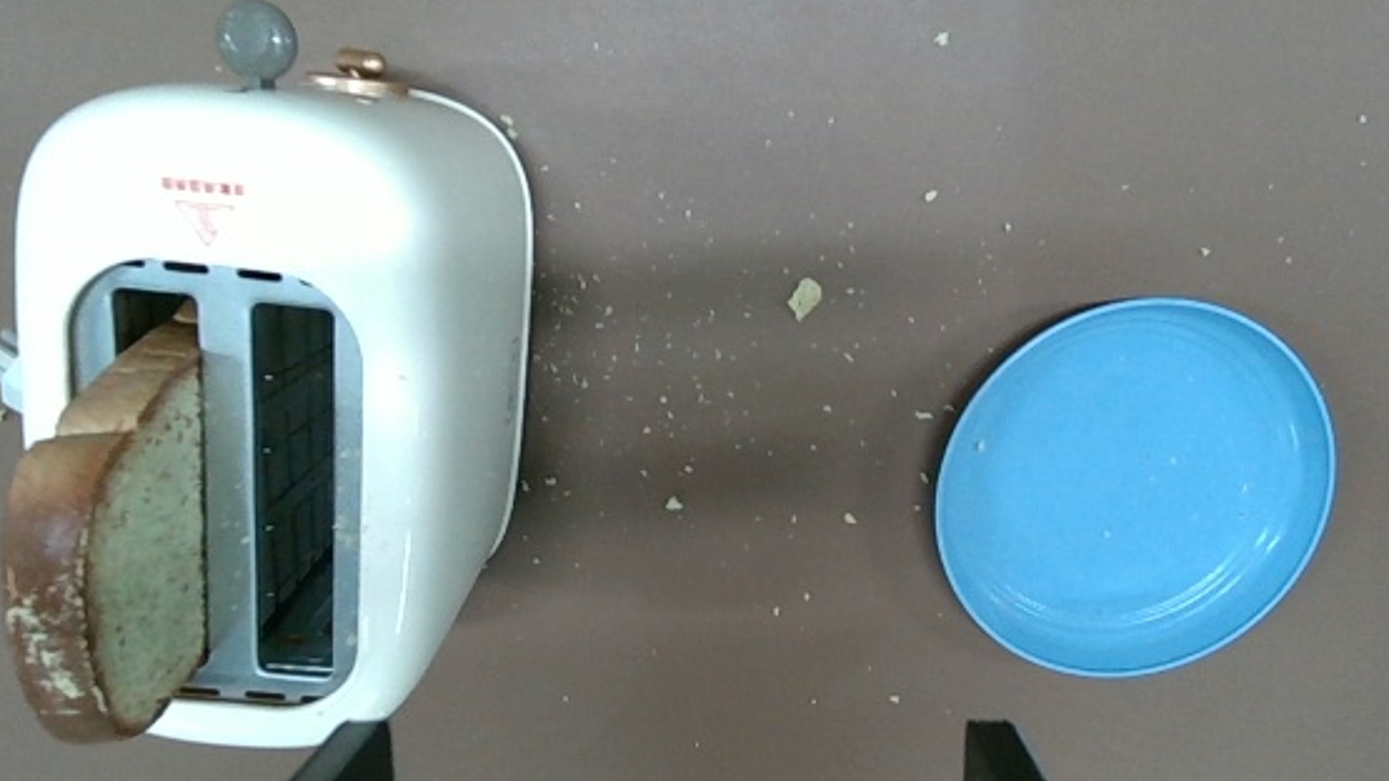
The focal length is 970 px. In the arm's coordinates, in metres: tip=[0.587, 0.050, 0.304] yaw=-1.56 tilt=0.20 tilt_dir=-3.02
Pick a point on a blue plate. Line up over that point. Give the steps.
Blue plate: at (1139, 481)
Spot straight below the gripper: (706, 316)
Offset right in the image ≈ 0.216 m
Offset up in the image ≈ -0.090 m
Image right, in the arm's axes = (cos(yaw), sin(yaw)) = (cos(-1.56), sin(-1.56)) = (0.011, -1.000)
Image up, in the arm's axes = (-sin(yaw), cos(yaw)) = (1.000, 0.011)
Move = offset right × image right + offset up × image up = 0.216 × (0.011, -1.000) + (-0.090) × (1.000, 0.011) = (-0.088, -0.217) m
Goal = tip + move = (0.587, 0.050) + (-0.088, -0.217) = (0.499, -0.167) m
Length of the move = √((-0.088)² + (-0.217)²) = 0.234 m
Lined up already (within 0.02 m)? 0.234 ≥ 0.02, so no
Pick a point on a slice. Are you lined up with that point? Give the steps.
Slice: at (103, 564)
Spot straight below the gripper: (706, 316)
Offset right in the image ≈ -0.157 m
Offset up in the image ≈ -0.011 m
Image right, in the arm's axes = (cos(yaw), sin(yaw)) = (cos(-1.56), sin(-1.56)) = (0.011, -1.000)
Image up, in the arm's axes = (-sin(yaw), cos(yaw)) = (1.000, 0.011)
Move = offset right × image right + offset up × image up = -0.157 × (0.011, -1.000) + (-0.011) × (1.000, 0.011) = (-0.013, 0.157) m
Goal = tip + move = (0.587, 0.050) + (-0.013, 0.157) = (0.574, 0.207) m
Length of the move = √((-0.013)² + 0.157²) = 0.158 m
Lined up (within 0.02 m)? 0.158 ≥ 0.02, so no
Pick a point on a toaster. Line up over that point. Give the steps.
Toaster: at (339, 219)
Spot straight below the gripper: (706, 316)
Offset right in the image ≈ -0.105 m
Offset up in the image ≈ 0.070 m
Image right, in the arm's axes = (cos(yaw), sin(yaw)) = (cos(-1.56), sin(-1.56)) = (0.011, -1.000)
Image up, in the arm's axes = (-sin(yaw), cos(yaw)) = (1.000, 0.011)
Move = offset right × image right + offset up × image up = -0.105 × (0.011, -1.000) + 0.070 × (1.000, 0.011) = (0.069, 0.106) m
Goal = tip + move = (0.587, 0.050) + (0.069, 0.106) = (0.656, 0.156) m
Length of the move = √(0.069² + 0.106²) = 0.126 m
Lined up already (within 0.02 m)? 0.126 ≥ 0.02, so no
